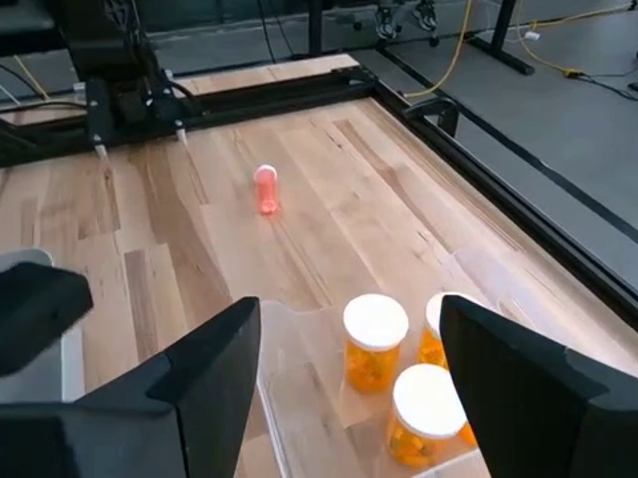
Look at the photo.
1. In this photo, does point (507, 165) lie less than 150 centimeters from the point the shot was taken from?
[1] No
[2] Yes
[1] No
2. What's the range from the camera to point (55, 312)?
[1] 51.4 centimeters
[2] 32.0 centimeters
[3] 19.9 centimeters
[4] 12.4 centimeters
[3] 19.9 centimeters
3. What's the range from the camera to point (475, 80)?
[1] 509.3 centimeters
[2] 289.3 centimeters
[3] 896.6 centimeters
[2] 289.3 centimeters
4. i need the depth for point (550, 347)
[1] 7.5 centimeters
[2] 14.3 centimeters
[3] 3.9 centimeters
[1] 7.5 centimeters
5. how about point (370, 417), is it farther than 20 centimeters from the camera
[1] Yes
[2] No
[1] Yes
